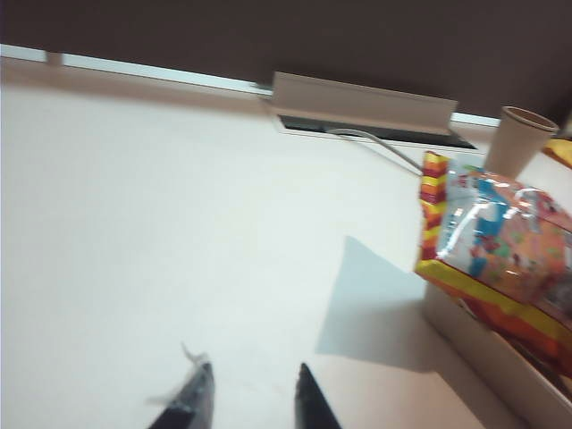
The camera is 22.3 centimetres above the work surface.
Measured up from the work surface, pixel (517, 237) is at 10.8 centimetres.
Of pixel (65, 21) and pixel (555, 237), pixel (65, 21) is lower.
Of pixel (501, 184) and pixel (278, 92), pixel (501, 184) is higher.
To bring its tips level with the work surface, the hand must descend 13.9 centimetres.
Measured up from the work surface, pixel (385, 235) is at 0.0 centimetres.
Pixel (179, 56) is 4.4 centimetres above the work surface.
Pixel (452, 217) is 10.5 centimetres above the work surface.
